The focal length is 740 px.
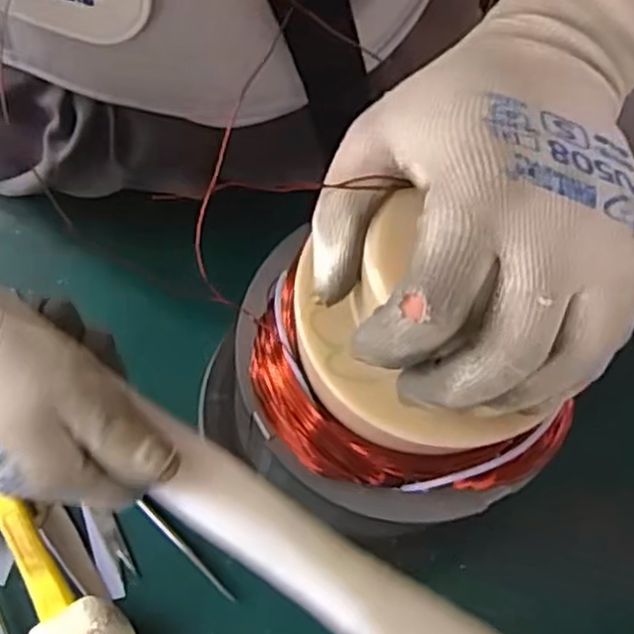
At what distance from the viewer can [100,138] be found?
1.227 ft

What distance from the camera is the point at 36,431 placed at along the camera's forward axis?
0.872 feet

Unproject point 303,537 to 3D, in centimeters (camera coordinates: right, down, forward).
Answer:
(-0.6, 9.1, 29.7)

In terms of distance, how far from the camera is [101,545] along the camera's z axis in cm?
44.0

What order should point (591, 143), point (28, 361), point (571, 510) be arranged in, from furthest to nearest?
point (571, 510) > point (28, 361) > point (591, 143)

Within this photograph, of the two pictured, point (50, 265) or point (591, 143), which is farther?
point (50, 265)

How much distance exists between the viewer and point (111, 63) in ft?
1.089

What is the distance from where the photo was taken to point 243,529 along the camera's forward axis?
0.963 feet

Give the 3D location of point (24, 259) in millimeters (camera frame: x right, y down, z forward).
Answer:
(-207, -41, 504)

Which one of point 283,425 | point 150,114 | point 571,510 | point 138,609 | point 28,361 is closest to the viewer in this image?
point 28,361

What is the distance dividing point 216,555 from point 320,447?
6.89 inches

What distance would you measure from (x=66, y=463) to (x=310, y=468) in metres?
0.105

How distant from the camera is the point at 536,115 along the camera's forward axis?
0.770 ft

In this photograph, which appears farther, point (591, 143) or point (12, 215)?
point (12, 215)

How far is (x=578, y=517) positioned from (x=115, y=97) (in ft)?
1.227

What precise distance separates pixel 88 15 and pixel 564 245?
21.4cm

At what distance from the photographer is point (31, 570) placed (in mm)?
405

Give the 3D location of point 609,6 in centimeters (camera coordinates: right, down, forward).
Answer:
(9.0, -9.6, 25.2)

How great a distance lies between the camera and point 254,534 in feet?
0.964

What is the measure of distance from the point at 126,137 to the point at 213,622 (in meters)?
0.289

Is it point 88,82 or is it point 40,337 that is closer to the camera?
point 40,337

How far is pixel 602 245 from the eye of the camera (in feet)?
0.760

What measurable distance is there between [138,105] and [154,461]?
0.592ft
